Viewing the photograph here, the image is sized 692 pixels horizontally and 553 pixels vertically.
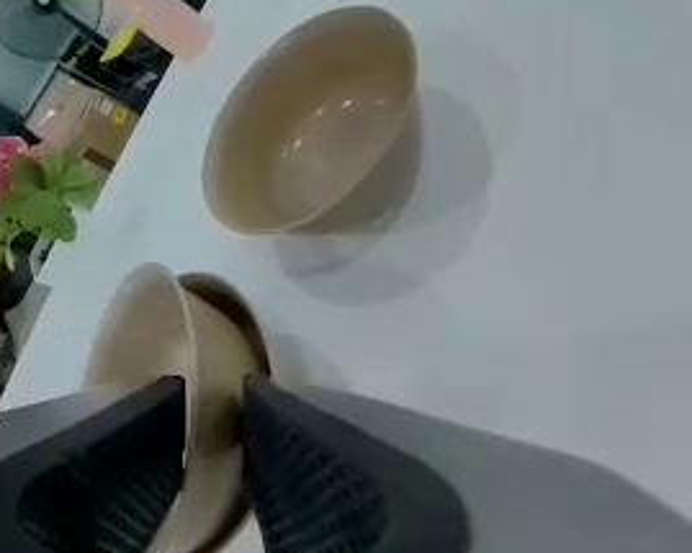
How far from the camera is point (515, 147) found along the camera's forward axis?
0.620 feet

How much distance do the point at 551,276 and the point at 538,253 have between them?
1.2 cm

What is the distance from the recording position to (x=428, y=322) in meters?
0.193

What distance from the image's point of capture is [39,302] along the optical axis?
2466 mm

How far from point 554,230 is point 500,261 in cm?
2.8

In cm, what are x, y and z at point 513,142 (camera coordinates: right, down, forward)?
(8.5, -6.1, 19.0)

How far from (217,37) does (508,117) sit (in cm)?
34.7

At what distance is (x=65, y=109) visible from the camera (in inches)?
76.64

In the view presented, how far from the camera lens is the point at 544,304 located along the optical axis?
0.589 feet

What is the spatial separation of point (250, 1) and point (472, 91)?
0.310 m

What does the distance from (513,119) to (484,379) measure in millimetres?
122

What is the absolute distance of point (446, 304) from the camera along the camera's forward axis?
192 mm

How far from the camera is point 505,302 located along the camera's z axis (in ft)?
0.605

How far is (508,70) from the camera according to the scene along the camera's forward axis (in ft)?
0.641

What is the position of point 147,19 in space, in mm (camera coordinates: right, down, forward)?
(-200, -277, 323)

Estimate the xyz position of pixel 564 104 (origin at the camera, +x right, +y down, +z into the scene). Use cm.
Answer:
(11.2, -7.7, 18.2)

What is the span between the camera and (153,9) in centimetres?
31.6
